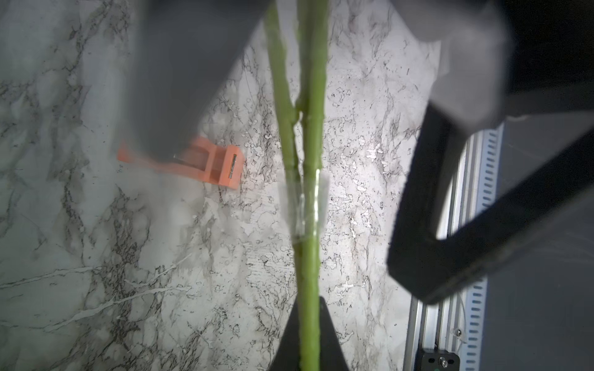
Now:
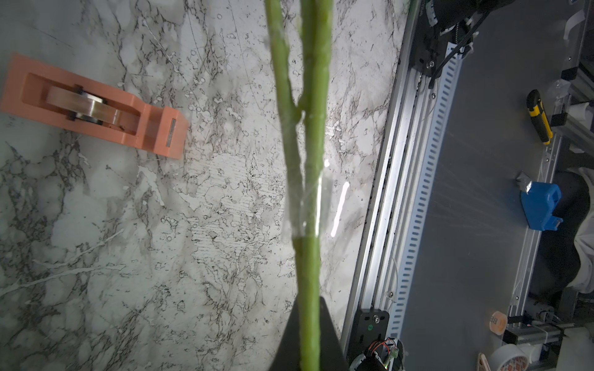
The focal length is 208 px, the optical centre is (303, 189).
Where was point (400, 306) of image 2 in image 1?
[472, 349]
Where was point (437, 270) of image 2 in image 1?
[516, 305]
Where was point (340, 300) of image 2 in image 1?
[397, 335]
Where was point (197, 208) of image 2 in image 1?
[250, 234]
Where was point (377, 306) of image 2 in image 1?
[442, 346]
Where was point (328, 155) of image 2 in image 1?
[371, 177]
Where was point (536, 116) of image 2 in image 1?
out of view
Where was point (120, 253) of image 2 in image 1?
[187, 276]
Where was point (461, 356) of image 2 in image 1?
out of view
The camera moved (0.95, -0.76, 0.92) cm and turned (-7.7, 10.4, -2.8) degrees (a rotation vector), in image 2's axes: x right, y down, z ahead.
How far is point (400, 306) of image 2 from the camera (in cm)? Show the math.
Match in image 1: (472, 349)
Lens distortion: small, but non-square pixels can throw off triangulation
Depth ≈ 39.5 cm
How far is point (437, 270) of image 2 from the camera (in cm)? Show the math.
Match in image 1: (516, 305)
Lens distortion: small, but non-square pixels can throw off triangulation
Depth ≈ 43.1 cm
